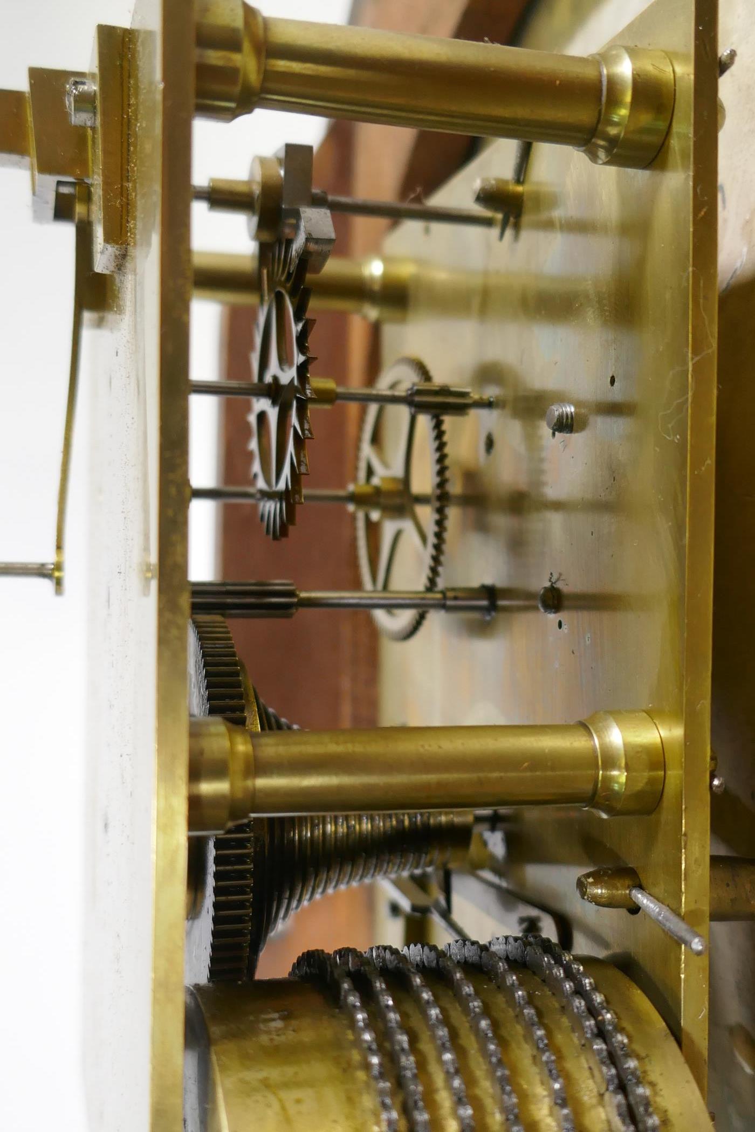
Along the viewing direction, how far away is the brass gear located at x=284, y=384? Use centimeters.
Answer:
Its depth is about 21.9 centimeters.
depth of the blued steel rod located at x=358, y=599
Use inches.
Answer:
I'd say 9.3 inches.
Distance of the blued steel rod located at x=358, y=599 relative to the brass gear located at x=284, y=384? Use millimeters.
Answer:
Close to 35 millimeters.
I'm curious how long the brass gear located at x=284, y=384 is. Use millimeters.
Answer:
I'd put the brass gear located at x=284, y=384 at 38 millimeters.
